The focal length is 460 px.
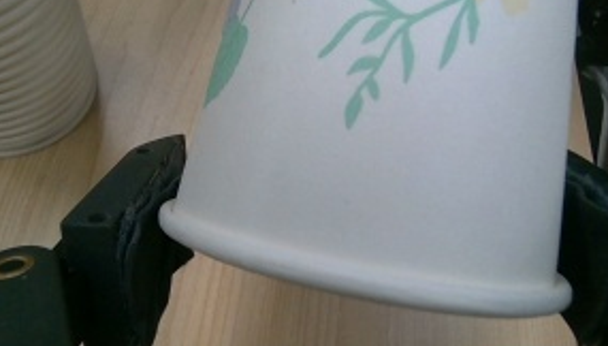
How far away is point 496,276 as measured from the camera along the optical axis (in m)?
0.061

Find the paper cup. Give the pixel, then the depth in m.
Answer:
(402, 105), 0.061 m

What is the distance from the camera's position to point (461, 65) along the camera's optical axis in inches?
2.42

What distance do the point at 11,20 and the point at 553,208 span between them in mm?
149

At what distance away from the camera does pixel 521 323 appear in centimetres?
20.7

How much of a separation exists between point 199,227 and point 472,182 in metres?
0.039

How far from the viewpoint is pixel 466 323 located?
201 millimetres

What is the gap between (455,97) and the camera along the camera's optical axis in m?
0.061

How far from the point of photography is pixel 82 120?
0.201m

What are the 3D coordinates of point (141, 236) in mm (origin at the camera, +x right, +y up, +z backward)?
(-26, -10, -74)

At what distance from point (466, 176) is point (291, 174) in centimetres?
2.3

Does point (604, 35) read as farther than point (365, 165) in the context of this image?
Yes

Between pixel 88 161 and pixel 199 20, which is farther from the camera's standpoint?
pixel 199 20

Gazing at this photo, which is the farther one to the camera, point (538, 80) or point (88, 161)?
point (88, 161)

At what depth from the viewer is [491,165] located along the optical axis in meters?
0.062

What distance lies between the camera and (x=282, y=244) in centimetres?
6.2

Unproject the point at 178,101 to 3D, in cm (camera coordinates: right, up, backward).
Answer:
(-5.9, 3.3, -21.5)

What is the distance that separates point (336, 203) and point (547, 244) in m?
0.031
